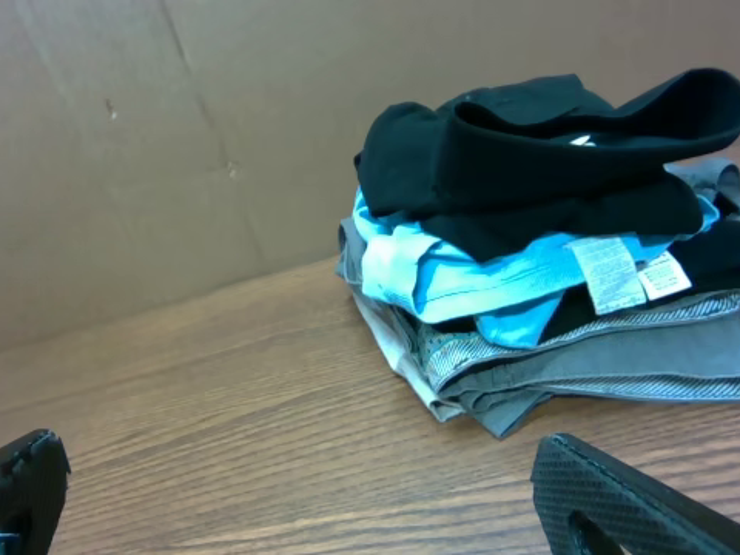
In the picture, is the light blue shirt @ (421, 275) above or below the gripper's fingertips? above
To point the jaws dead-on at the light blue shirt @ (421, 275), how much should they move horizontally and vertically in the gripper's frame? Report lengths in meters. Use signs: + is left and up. -0.074, -0.058
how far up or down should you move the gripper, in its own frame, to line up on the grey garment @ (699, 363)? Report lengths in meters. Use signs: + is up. -0.093
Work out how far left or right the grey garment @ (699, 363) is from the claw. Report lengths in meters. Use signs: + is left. -0.228
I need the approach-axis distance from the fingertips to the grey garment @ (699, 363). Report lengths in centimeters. 16.8
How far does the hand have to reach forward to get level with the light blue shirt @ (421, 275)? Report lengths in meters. 0.211
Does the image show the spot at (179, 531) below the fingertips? yes
